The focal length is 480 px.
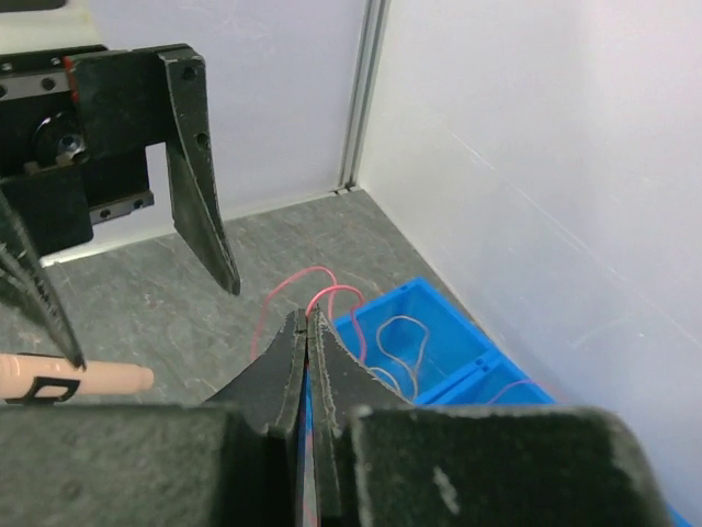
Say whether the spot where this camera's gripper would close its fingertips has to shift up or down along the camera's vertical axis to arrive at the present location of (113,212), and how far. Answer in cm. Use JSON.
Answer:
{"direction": "up", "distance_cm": 4.7}

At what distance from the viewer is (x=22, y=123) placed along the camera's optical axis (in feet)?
0.69

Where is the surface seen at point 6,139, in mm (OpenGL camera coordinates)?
(-162, 58, -209)

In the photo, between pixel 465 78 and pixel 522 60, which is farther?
pixel 465 78

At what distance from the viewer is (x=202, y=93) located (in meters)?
0.23

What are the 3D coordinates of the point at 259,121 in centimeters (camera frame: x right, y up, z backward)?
(-16.7, 25.7, -84.7)

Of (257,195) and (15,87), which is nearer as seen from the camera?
(15,87)

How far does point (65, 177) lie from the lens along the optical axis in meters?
0.23

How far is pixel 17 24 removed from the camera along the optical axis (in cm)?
19.0

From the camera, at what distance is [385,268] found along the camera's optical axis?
85.4 centimetres

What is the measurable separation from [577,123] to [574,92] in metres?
0.04

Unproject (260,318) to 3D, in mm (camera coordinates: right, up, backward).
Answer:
(-143, -87, -736)

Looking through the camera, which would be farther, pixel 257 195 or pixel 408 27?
pixel 257 195

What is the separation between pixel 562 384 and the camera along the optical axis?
0.68 m

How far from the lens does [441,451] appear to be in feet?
0.11

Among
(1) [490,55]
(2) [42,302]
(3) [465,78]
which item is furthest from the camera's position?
(3) [465,78]

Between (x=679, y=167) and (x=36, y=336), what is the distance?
82.2 cm

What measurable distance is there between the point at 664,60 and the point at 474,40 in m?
0.25

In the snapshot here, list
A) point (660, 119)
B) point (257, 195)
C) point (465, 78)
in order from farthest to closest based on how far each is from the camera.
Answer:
1. point (257, 195)
2. point (465, 78)
3. point (660, 119)

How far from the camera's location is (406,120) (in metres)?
0.84

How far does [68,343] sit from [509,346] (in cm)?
67.7

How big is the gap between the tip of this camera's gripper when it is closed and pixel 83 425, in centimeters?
11.7

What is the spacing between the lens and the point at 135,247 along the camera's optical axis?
800 millimetres

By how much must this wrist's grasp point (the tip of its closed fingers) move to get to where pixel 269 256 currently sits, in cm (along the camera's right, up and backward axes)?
(-13.2, 3.0, -68.4)

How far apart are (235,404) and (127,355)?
2.187 feet

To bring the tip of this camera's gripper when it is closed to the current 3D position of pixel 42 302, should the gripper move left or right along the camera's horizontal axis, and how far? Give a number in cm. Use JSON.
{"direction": "left", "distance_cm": 11.7}

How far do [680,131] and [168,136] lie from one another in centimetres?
47.8
